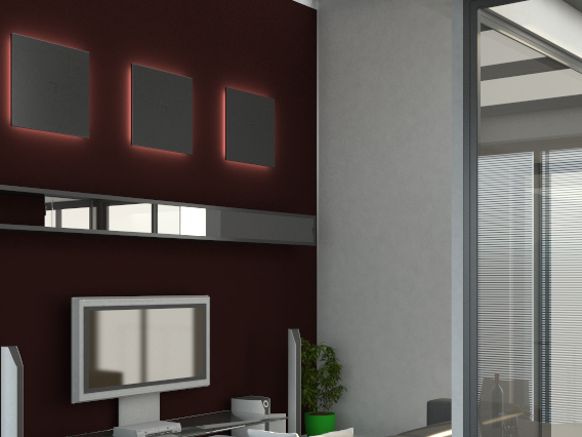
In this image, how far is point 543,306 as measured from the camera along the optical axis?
3.18 m

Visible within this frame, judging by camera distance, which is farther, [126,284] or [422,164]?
[422,164]

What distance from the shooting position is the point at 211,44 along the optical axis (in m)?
8.59

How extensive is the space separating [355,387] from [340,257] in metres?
1.34

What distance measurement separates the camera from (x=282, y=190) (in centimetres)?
927

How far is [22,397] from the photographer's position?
643cm

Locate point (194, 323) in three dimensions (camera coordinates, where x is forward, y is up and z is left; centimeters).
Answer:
(797, -92, 84)

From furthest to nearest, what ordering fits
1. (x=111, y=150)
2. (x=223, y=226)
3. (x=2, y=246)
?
(x=223, y=226) → (x=111, y=150) → (x=2, y=246)

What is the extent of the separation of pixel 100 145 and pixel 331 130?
285 cm

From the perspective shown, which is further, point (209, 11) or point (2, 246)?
point (209, 11)

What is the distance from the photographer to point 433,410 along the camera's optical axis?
7.11 meters

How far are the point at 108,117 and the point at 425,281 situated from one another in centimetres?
332

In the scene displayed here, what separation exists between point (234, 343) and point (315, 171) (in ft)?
7.00

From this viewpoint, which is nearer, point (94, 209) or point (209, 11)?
point (94, 209)

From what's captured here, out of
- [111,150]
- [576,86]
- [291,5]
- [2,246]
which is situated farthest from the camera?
[291,5]

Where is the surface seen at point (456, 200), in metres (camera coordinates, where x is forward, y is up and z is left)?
(3.44, 0.07, -0.63)

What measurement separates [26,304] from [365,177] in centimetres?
375

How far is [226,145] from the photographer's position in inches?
339

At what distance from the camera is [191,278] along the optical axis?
27.1 feet

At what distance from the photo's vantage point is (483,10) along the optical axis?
3419 mm

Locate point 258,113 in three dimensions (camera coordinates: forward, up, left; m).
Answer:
(8.96, 1.01, 0.30)

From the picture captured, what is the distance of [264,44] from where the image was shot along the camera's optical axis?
30.1 ft

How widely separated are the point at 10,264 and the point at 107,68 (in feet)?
5.98
